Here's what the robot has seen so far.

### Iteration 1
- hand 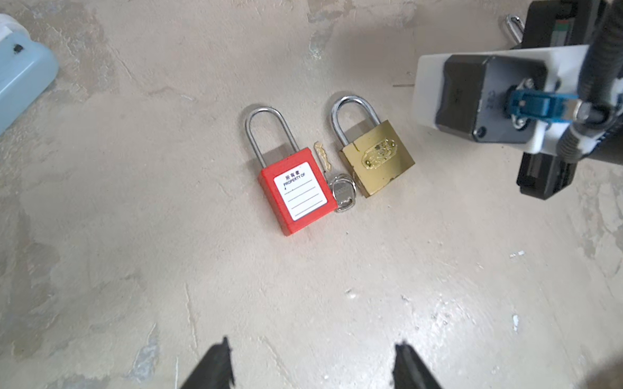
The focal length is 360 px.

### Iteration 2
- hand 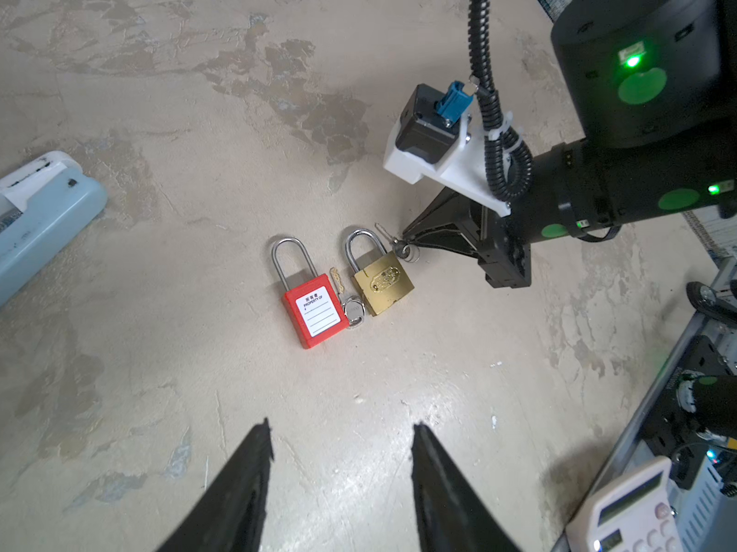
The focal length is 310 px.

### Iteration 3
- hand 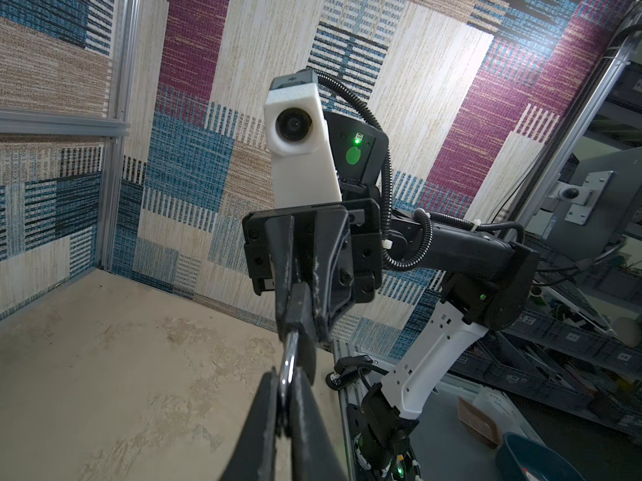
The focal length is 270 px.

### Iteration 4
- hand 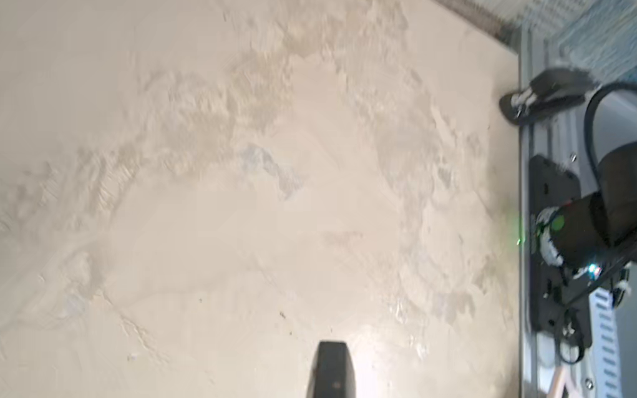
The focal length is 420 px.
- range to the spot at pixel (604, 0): 21.3 inches
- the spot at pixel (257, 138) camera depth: 14.1 inches
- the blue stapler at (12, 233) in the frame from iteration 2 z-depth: 6.6 inches
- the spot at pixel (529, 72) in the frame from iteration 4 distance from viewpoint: 22.0 inches
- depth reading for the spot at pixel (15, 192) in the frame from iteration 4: 10.8 inches
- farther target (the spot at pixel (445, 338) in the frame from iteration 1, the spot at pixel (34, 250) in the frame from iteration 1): the spot at pixel (445, 338) in the frame from iteration 1
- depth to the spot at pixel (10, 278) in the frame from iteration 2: 6.7 inches
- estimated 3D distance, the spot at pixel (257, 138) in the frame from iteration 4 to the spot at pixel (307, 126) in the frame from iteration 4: 2.0 inches
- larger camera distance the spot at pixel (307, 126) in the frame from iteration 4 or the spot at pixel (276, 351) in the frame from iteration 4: the spot at pixel (307, 126) in the frame from iteration 4
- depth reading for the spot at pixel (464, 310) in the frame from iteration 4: 14.6 inches
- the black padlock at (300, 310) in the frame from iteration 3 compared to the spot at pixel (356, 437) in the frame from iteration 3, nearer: the black padlock at (300, 310) in the frame from iteration 3
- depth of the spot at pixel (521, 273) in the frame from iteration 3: 15.7 inches
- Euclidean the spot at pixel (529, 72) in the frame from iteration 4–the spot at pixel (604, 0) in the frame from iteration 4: 4.8 inches
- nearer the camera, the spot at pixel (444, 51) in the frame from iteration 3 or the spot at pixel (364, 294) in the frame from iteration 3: the spot at pixel (364, 294) in the frame from iteration 3
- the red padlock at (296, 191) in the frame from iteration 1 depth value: 9.4 inches
